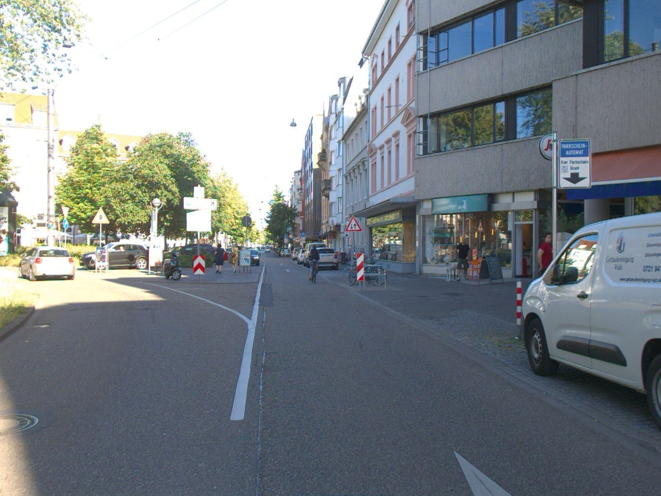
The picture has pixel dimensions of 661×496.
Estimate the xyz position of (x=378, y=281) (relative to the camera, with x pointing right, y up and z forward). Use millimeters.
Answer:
(2036, -1367, 29048)

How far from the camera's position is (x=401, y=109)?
3911 cm

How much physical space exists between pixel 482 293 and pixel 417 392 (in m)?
13.6

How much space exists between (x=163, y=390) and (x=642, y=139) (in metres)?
12.8

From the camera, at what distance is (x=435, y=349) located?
33.3ft

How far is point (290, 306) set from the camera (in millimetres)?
17288

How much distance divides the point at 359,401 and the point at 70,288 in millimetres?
19495

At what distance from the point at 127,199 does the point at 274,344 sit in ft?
144

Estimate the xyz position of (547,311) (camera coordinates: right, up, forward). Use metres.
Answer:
(2.57, -0.71, 8.12)

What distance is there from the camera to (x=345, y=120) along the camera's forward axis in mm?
67736

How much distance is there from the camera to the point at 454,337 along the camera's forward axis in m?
11.5

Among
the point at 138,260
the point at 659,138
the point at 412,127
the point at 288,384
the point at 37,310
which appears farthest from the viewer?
the point at 138,260

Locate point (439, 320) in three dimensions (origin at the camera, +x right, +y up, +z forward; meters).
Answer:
(2.26, -1.43, 14.26)

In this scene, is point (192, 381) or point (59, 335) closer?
point (192, 381)

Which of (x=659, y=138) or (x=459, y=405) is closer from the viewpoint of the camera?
(x=459, y=405)

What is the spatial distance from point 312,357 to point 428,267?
81.2ft

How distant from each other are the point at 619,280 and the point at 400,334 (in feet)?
18.9

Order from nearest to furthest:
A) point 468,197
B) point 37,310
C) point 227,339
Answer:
point 227,339 → point 37,310 → point 468,197

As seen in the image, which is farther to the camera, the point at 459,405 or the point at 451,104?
the point at 451,104

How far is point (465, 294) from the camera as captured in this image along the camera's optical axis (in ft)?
67.3

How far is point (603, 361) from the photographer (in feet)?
22.5

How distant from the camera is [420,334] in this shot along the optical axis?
11.9m

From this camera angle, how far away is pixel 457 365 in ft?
29.0
